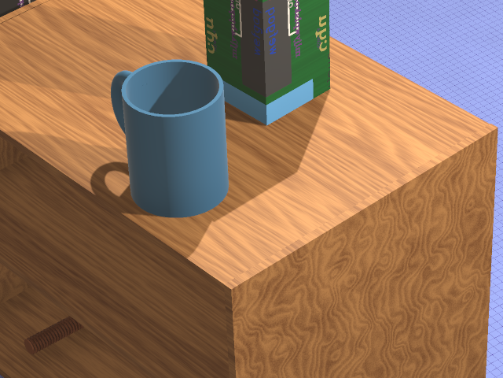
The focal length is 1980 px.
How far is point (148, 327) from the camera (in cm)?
158.5
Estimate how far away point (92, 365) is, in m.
1.768
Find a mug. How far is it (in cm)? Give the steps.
Position in the image: (174, 145)
Edges: (165, 60), (173, 217)
Span in the image = √((173 - 165)² + (217 - 60)²) = 157 px
Physical span ≈ 11.7 cm
Distance = focal length · physical span / span in the image = 1980 · 11.7 / 157 = 147.6 cm
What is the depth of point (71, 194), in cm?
173.0
